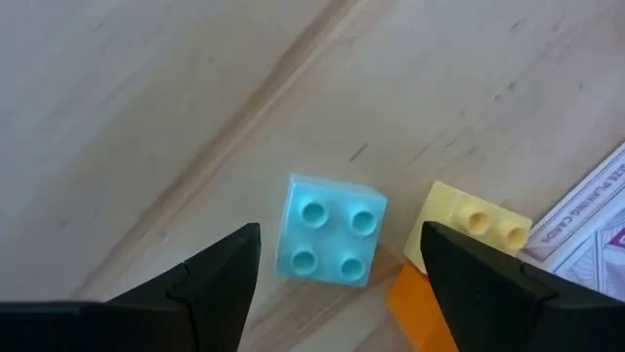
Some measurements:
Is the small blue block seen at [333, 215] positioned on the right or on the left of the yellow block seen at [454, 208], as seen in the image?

left

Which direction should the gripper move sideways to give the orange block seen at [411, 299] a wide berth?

left

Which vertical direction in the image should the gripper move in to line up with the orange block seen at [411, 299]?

down

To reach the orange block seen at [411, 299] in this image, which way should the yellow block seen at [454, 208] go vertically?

down

